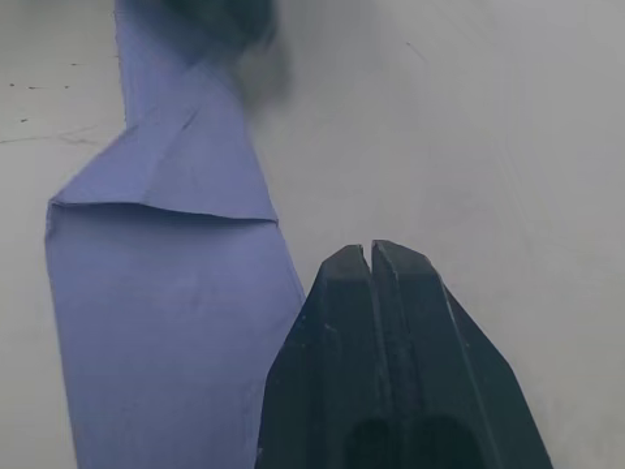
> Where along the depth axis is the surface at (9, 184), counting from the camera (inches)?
I'd say 4.1 in.
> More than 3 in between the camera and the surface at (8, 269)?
Yes.
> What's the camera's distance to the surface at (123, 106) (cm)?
It's about 11.4 cm away.
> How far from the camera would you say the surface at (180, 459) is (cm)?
The surface at (180, 459) sits about 8.3 cm away.
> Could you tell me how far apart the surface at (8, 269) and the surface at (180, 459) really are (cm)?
Around 4.8 cm, point to point.
